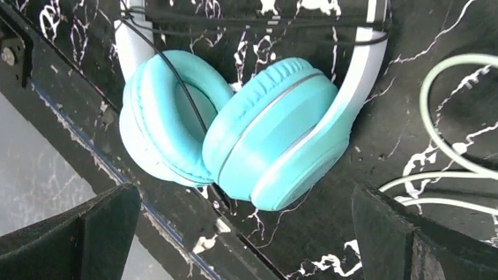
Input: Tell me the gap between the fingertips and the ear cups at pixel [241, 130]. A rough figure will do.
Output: 4 centimeters
